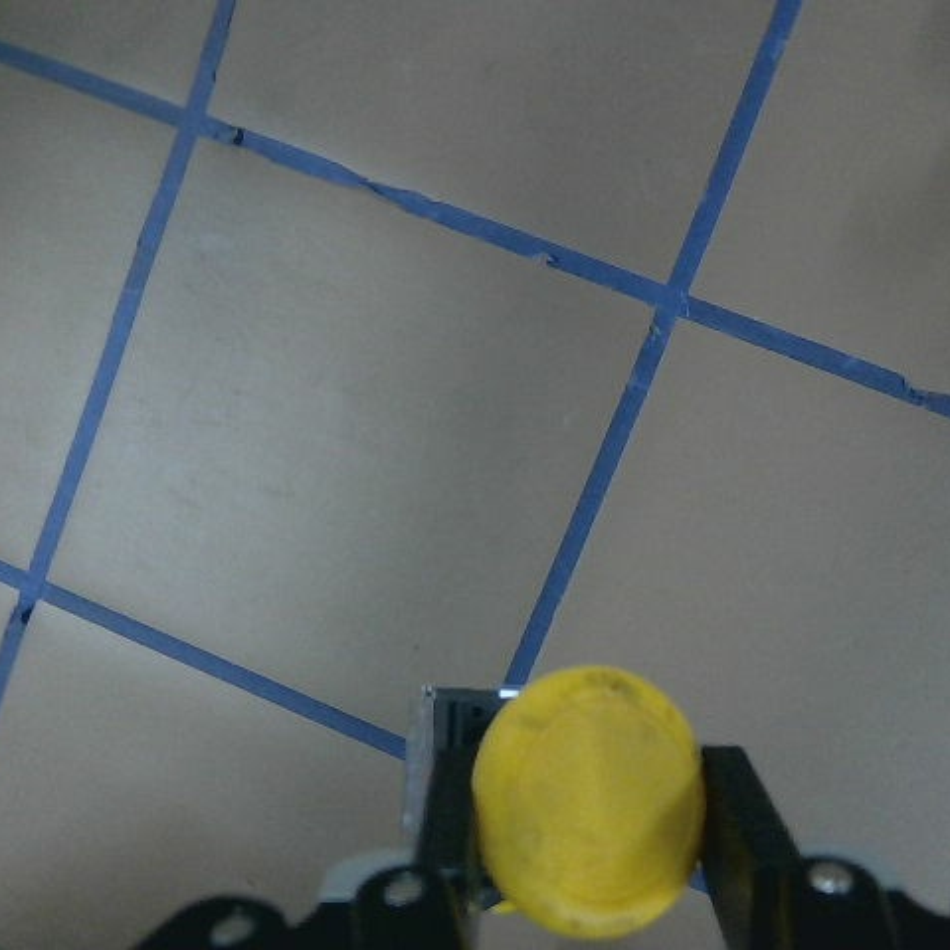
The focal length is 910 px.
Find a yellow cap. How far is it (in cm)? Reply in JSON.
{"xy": [588, 796], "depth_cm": 13.8}
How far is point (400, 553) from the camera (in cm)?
43.3
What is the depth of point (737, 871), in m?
0.132
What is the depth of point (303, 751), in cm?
44.7
